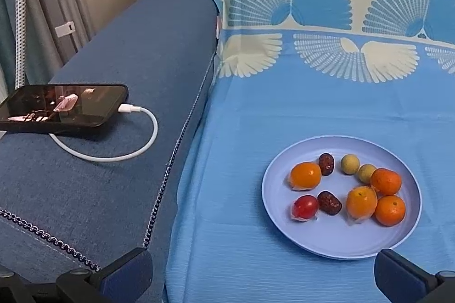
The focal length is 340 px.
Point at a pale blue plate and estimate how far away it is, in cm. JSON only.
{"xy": [338, 238], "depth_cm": 38.2}
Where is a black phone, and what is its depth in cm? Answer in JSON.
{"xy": [37, 107], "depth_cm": 30.3}
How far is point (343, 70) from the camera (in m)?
0.65
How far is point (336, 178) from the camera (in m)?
0.45
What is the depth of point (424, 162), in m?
0.47
